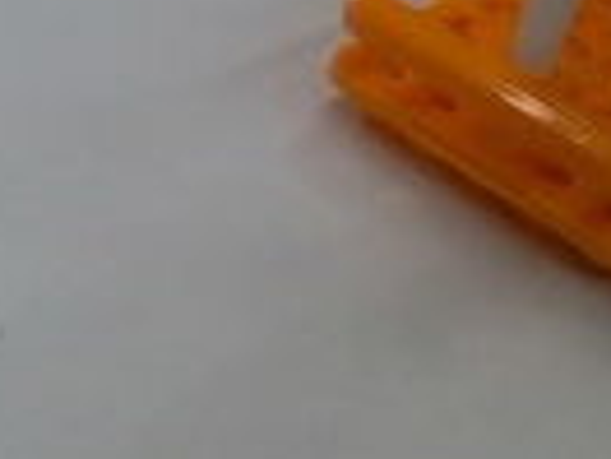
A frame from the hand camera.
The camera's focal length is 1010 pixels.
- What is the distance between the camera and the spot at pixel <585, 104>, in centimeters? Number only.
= 31.2
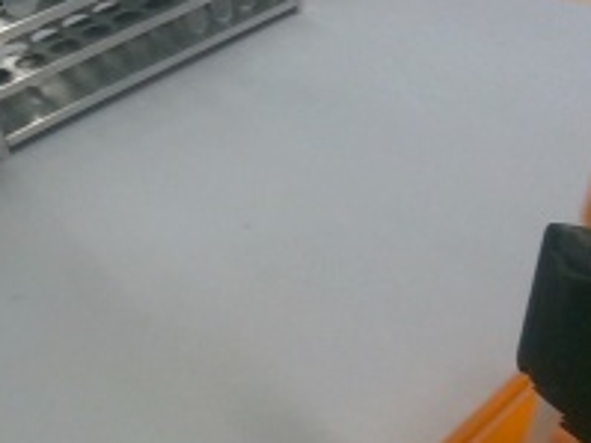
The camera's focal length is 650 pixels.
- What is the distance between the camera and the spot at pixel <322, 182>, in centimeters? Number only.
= 33.1
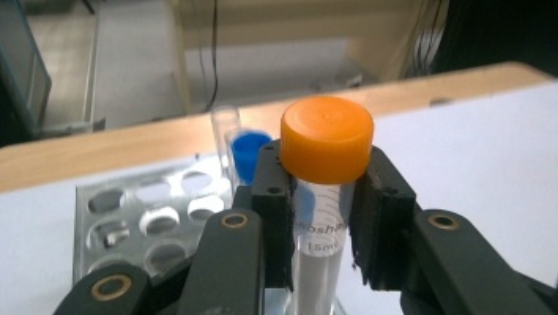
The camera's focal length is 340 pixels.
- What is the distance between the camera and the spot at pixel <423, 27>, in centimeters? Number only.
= 172.0
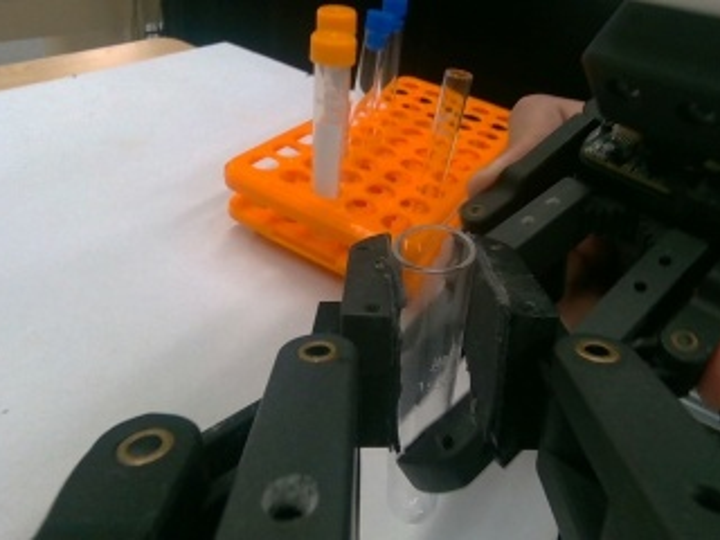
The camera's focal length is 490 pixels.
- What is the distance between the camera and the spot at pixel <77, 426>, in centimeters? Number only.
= 20.1
